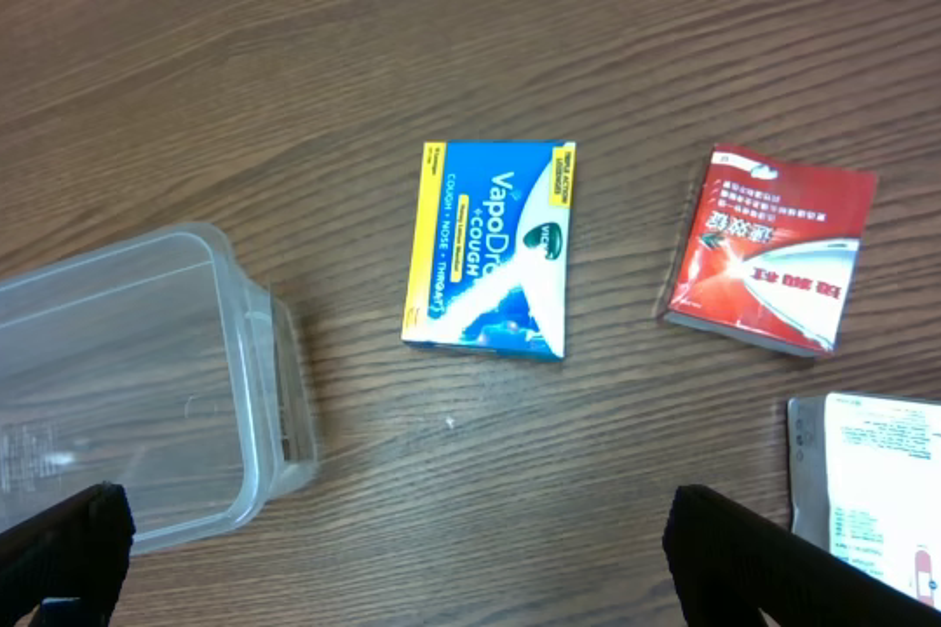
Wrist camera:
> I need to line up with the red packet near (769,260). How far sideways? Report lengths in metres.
Right 0.173 metres.
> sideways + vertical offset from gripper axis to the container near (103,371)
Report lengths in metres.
Left 0.184 metres, then down 0.112 metres.
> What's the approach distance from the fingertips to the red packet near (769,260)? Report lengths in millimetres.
174 millimetres.
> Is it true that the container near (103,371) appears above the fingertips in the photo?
Yes.
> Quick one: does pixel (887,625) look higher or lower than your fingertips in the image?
Lower.
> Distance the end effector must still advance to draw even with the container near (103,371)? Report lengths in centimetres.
23.6 centimetres.
